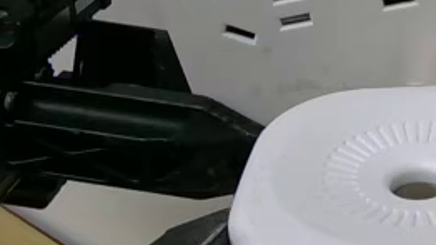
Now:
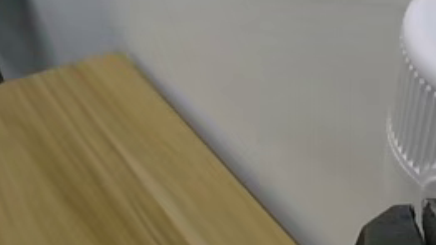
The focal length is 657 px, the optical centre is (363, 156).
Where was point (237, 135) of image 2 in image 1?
[84, 233]
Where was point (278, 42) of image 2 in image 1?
hidden
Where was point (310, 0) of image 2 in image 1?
hidden
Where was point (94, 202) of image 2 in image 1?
out of view
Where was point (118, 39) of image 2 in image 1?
out of view
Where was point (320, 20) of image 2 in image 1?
hidden
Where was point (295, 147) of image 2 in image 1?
[133, 231]
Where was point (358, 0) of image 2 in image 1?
hidden
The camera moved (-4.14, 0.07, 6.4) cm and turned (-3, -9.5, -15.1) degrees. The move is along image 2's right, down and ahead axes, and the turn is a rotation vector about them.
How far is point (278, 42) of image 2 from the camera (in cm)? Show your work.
In image 1: hidden, so can't triangulate
Estimated depth ≈ 32.4 cm
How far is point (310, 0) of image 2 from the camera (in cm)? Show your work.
In image 1: hidden, so can't triangulate
Estimated depth ≈ 28.3 cm
